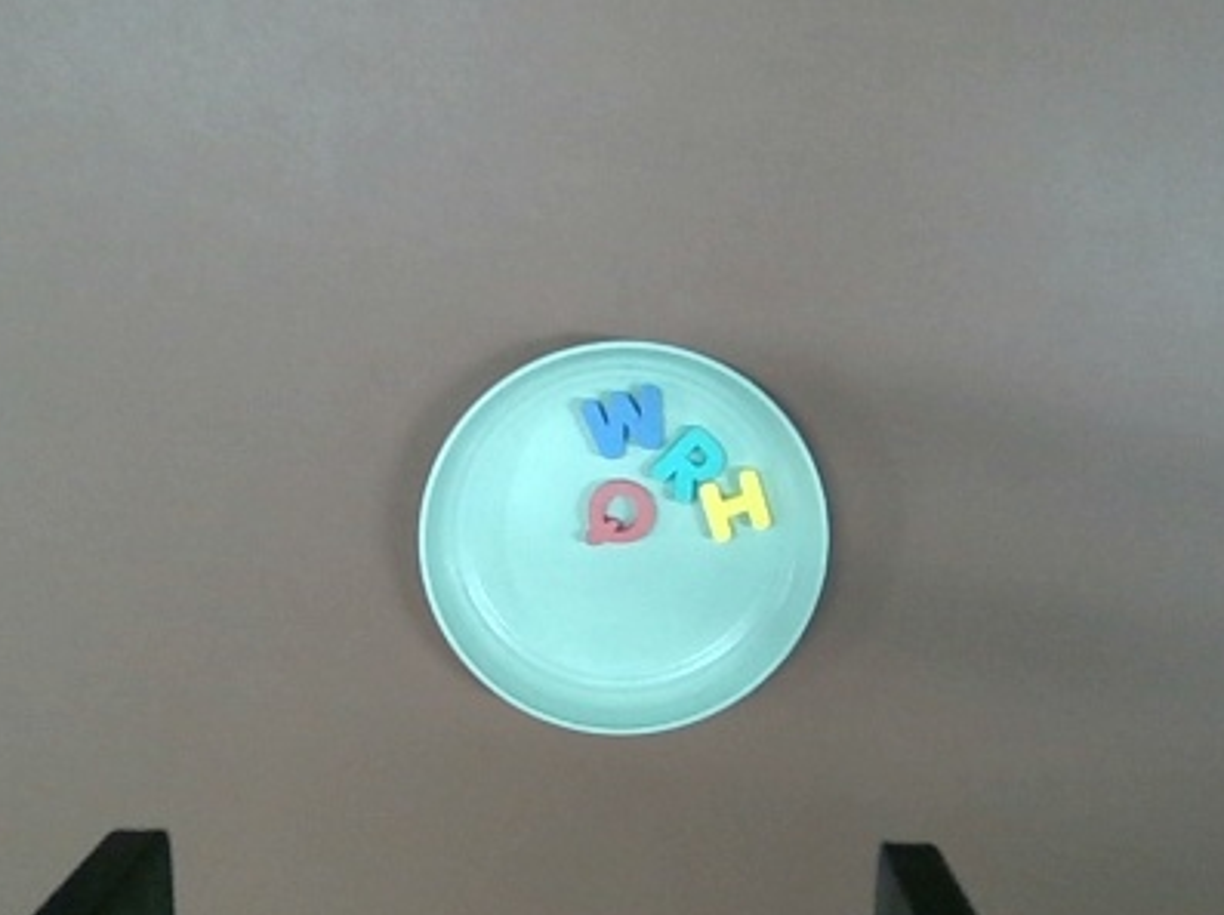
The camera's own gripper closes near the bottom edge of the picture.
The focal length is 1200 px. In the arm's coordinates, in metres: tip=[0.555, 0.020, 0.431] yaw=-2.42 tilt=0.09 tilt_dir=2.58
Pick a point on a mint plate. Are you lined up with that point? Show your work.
Mint plate: pixel (531, 596)
Where the gripper would land: (558, 426)
Error right in the picture ≈ -0.016 m
Error up in the picture ≈ -0.087 m
Picture right, in the arm's axes = (cos(yaw), sin(yaw)) = (cos(-2.42), sin(-2.42)) = (-0.751, -0.661)
Picture up, in the arm's axes = (-sin(yaw), cos(yaw)) = (0.661, -0.751)
Move = error right * picture right + error up * picture up = -0.016 * (-0.751, -0.661) + (-0.087) * (0.661, -0.751) = (-0.045, 0.076) m
Goal = tip + move = (0.555, 0.020) + (-0.045, 0.076) = (0.510, 0.096) m
Length of the move = sqrt((-0.045)^2 + 0.076^2) = 0.088 m
Lined up (within 0.02 m)? 0.088 >= 0.02, so no
